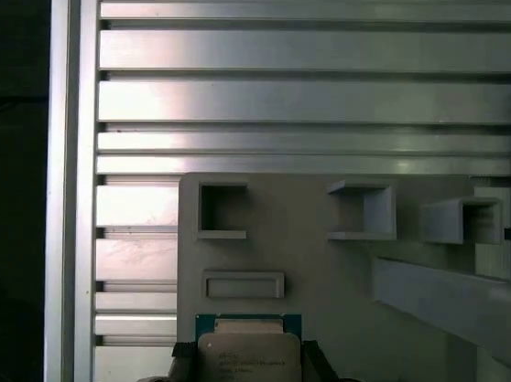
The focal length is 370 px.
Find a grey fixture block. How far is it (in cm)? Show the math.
Pixel: (467, 219)
Edges: (461, 197), (461, 243)
Apparent size = 243 - 197 = 46 px
Physical size ≈ 2.9 cm
Depth = focal length · physical size / apparent size = 370 · 2.9 / 46 = 23.3 cm
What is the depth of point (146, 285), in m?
0.27
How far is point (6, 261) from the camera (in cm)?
111.4
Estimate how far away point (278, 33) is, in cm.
27.7
